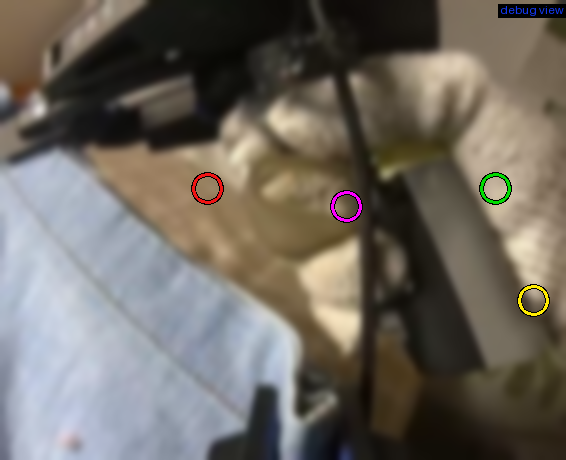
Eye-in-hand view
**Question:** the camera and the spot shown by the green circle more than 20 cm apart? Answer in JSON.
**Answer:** {"result": false}

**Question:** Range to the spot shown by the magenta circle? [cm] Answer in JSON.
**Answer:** {"result_cm": 13.1}

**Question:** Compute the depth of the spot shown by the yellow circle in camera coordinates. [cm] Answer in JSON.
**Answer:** {"result_cm": 12.0}

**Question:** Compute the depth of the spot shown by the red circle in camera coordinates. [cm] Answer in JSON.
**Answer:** {"result_cm": 46.8}

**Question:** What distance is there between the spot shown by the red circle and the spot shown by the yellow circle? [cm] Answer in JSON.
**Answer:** {"result_cm": 38.4}

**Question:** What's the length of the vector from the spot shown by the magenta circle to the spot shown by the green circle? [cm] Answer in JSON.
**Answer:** {"result_cm": 4.3}

